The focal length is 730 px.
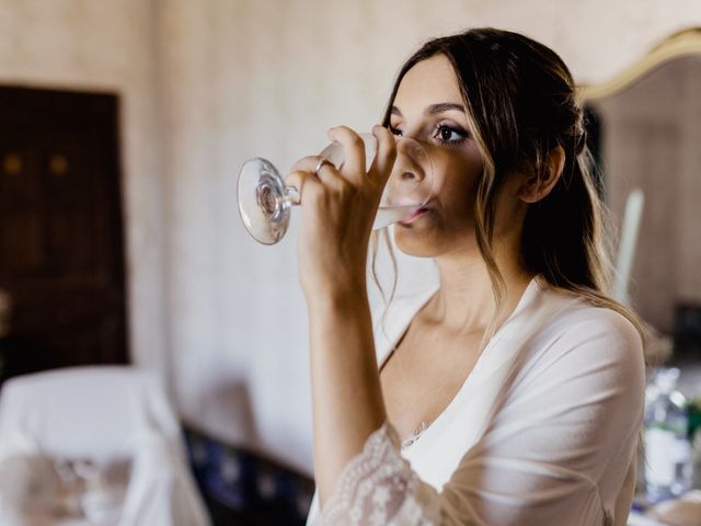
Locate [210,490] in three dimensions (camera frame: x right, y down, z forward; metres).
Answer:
(-0.71, 1.16, 3.72)

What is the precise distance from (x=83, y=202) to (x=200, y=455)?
4.71 feet

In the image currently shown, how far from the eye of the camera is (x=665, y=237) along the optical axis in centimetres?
179

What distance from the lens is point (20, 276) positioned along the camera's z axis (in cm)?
343

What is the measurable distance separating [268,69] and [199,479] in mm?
2128

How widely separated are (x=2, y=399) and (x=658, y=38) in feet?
8.61

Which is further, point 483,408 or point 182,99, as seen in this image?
point 182,99

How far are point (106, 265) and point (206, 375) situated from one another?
76 cm

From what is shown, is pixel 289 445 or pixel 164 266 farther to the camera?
pixel 164 266

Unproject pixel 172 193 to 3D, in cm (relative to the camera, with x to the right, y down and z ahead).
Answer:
(-95, -37, 386)

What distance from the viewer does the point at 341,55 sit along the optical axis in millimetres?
2717

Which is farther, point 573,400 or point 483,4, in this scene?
point 483,4

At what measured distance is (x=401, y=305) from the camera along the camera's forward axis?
3.92 feet

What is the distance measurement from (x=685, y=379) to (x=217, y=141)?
94.9 inches

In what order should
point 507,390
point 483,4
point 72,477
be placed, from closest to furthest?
point 507,390 < point 483,4 < point 72,477

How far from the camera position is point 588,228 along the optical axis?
0.96 m

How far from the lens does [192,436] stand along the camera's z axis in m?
3.85

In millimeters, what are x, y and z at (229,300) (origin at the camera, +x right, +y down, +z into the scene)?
(-585, 183, 3514)

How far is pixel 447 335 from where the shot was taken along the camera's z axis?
105cm

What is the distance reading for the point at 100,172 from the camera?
370cm

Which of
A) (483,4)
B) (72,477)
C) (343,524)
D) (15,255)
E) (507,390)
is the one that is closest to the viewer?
(343,524)

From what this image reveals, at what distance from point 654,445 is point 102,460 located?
2.12 m

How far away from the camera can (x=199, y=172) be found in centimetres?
363
